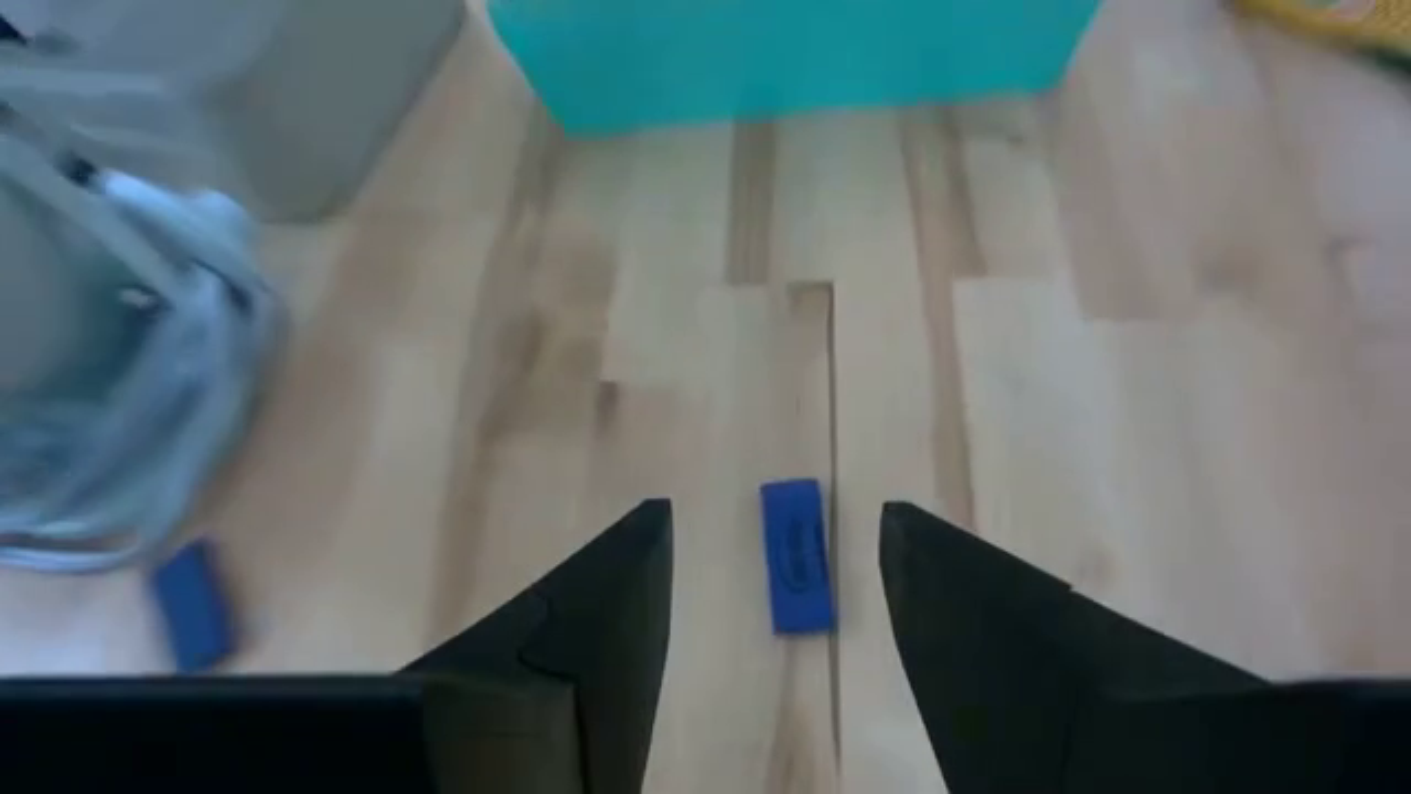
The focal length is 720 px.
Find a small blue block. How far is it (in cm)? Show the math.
Position in the image: (796, 548)
Edge pixels: (789, 481), (805, 632)
Span in pixels = sqrt((805 - 789)**2 + (632 - 481)**2) = 152 px
Physical span ~ 4.7 cm
Depth = focal length * physical span / span in pixels = 720 * 4.7 / 152 = 22.3 cm
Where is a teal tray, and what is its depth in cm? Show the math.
Position in the image: (633, 65)
Edge pixels: (521, 67), (1065, 67)
Span in pixels = 1065 - 521 = 544 px
Physical span ~ 23.3 cm
Depth = focal length * physical span / span in pixels = 720 * 23.3 / 544 = 30.8 cm
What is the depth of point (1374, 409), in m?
0.21
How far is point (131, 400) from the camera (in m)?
0.25
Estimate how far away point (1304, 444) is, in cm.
21.3
